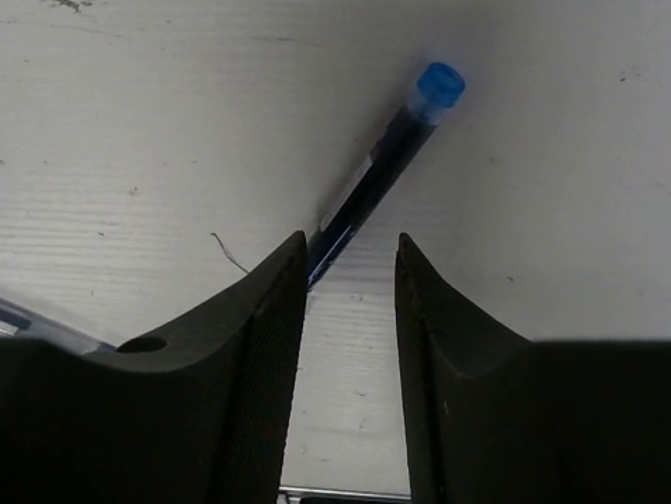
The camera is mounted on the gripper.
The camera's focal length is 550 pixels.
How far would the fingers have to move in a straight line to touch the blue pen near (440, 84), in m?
~0.053 m.
